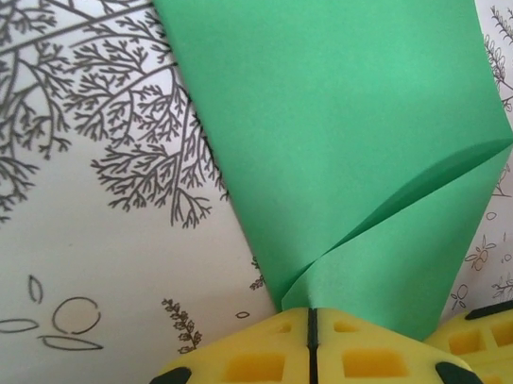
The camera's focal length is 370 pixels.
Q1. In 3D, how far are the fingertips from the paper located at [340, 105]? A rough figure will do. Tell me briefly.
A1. The distance from the fingertips to the paper located at [340, 105] is 0.06 meters.

